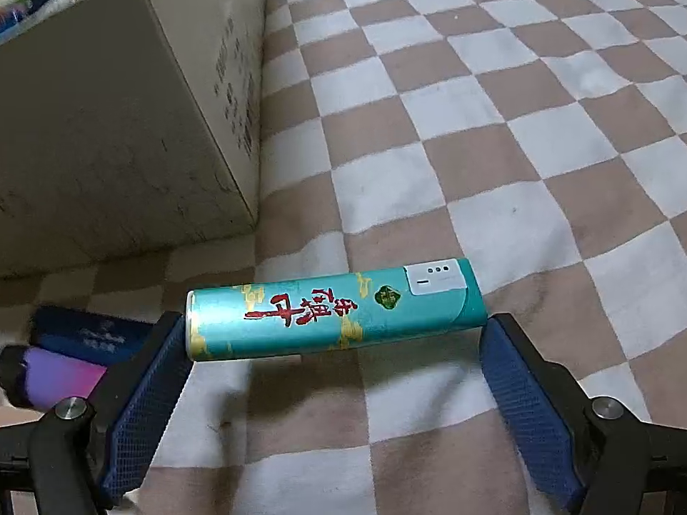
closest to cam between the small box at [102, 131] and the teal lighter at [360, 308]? The nearer one is the teal lighter.
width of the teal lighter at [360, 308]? I'd estimate 0.7 inches.
